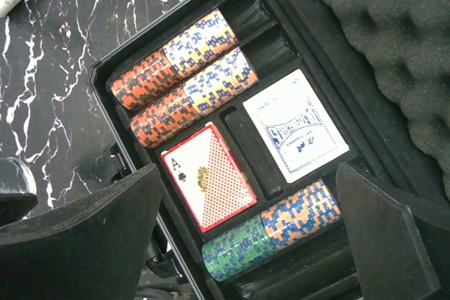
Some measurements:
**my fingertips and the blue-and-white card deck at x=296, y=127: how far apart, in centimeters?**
16.0 centimeters

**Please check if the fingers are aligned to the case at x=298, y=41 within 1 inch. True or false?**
false

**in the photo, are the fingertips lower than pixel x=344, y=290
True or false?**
false

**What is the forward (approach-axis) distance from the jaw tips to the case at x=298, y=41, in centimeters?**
16.5 centimeters

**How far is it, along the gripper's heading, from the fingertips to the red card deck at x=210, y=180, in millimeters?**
82 millimeters

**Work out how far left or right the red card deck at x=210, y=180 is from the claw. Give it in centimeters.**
3.9 centimeters to the left

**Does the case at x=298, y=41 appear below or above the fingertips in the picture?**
above

